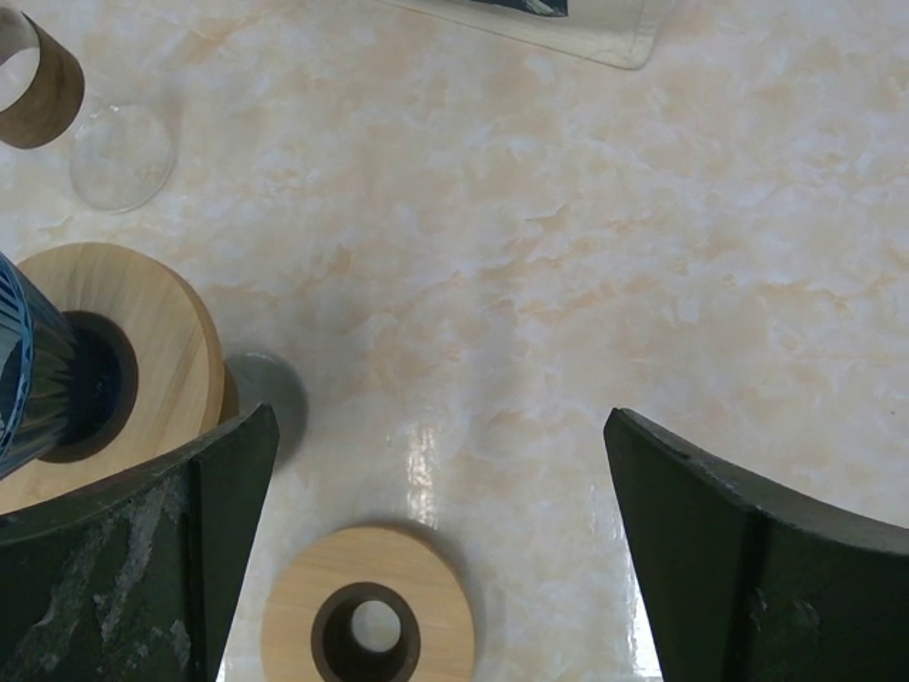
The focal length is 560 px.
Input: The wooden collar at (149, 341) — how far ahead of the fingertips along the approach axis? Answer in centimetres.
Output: 6.1 centimetres
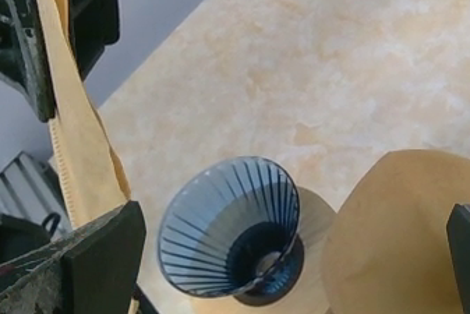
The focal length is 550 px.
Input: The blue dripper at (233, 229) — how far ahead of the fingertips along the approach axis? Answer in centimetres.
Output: 12.0 centimetres
